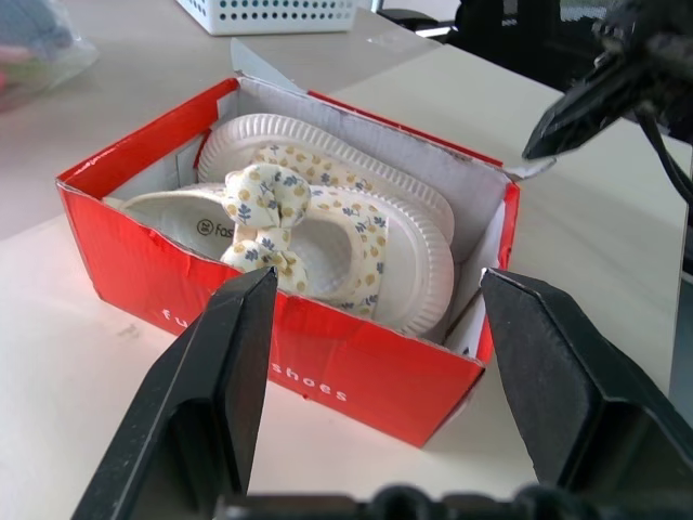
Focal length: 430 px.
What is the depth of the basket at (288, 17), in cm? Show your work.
True size ≈ 18.5 cm
Edges: (194, 17), (354, 17)
Apparent size = 354 - 194 = 160 px
Depth = focal length · true size / apparent size = 430 · 18.5 / 160 = 49.7 cm
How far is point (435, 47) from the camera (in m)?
0.611
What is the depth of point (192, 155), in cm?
22.8
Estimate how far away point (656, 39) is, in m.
0.184
